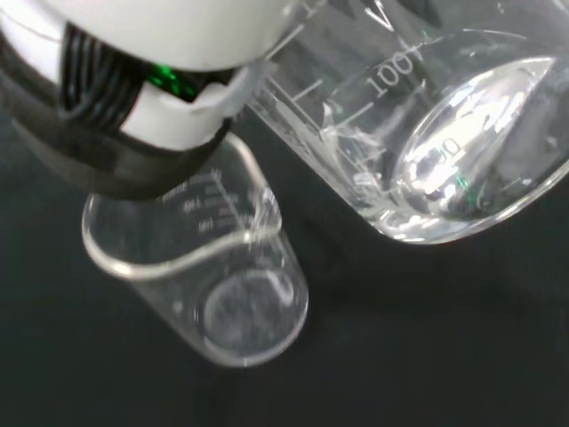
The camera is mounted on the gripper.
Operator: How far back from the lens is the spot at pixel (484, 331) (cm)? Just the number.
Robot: 24.3
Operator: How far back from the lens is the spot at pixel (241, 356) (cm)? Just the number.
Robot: 26.3
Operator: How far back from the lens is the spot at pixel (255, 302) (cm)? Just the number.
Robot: 27.9
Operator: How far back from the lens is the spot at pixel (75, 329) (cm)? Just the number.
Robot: 29.7
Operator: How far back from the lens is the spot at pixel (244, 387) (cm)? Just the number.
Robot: 25.5
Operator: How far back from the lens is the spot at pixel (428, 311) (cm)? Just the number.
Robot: 25.5
